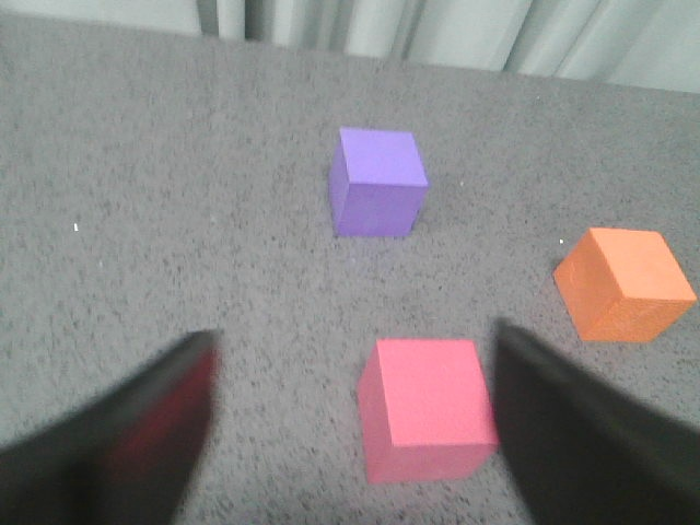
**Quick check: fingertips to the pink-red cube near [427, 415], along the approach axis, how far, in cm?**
13.5

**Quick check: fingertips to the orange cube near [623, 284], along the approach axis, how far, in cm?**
23.6

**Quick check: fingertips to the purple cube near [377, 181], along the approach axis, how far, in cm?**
28.1

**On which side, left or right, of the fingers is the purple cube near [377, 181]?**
right

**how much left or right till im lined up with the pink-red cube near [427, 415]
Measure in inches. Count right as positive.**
1.7

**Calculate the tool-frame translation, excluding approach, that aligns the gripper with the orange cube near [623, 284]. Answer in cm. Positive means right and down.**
(19.0, 8.6)

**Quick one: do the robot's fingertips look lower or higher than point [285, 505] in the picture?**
higher

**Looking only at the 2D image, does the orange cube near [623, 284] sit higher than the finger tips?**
yes

